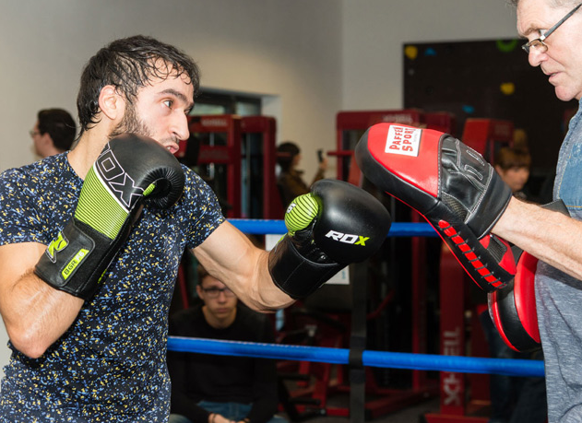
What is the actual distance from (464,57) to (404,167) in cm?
800

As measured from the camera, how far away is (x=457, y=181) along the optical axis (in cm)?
126

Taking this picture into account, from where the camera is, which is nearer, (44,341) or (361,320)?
(44,341)

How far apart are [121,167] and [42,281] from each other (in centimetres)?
22

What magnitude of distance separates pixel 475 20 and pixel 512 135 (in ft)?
13.6

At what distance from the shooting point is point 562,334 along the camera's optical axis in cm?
137

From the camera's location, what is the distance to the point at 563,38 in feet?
4.45

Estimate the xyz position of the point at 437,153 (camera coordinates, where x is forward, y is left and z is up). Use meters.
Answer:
(1.28, -0.22, 0.09)

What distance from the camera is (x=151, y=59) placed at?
160 cm

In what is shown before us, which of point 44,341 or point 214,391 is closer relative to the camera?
point 44,341

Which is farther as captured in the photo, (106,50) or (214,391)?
(214,391)

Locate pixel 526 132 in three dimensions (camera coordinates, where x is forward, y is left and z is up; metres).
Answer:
(8.67, -2.39, 0.81)

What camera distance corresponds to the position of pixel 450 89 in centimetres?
905

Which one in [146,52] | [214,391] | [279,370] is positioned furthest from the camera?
[279,370]

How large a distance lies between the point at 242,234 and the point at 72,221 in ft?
1.68

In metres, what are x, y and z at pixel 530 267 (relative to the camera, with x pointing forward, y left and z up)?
(1.55, -0.44, -0.10)

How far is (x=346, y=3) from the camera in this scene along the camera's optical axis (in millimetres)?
9466

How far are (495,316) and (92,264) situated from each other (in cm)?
72

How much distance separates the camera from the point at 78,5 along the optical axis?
5789 mm

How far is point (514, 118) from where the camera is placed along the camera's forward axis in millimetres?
8735

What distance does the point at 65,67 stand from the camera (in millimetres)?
5678

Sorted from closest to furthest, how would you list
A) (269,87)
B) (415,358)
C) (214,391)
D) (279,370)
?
(415,358) < (214,391) < (279,370) < (269,87)

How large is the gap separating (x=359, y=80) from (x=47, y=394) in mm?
8195
